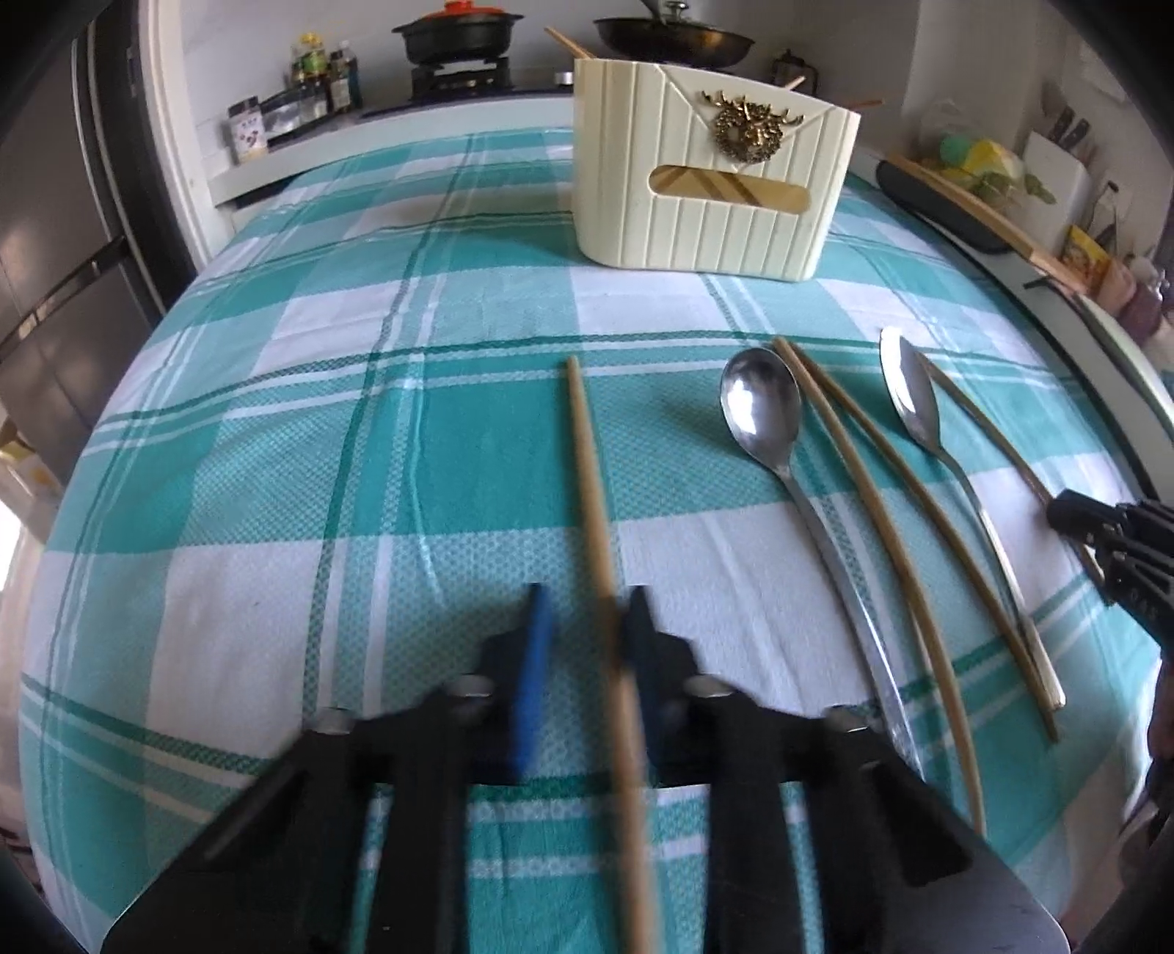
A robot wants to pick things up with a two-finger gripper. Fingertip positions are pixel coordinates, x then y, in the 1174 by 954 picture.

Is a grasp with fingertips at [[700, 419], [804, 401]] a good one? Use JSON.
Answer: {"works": true}

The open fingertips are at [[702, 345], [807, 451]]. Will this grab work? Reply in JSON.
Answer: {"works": false, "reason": "slips"}

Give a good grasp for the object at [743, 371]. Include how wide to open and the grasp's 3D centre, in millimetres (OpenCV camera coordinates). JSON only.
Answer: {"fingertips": [[666, 398], [834, 417]], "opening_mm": 75, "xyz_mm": [69, -31, 169]}

